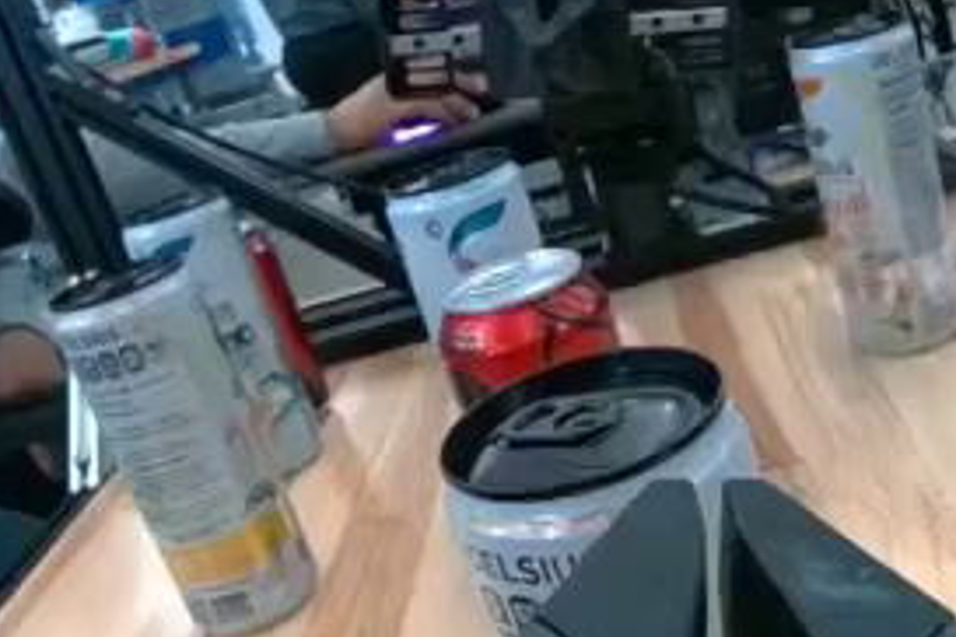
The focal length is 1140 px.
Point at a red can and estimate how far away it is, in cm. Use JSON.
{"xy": [530, 306], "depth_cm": 40.1}
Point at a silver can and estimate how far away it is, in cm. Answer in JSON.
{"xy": [856, 64], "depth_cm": 50.2}
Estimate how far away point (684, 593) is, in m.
0.080
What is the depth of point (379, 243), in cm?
76.6
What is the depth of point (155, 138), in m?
0.743
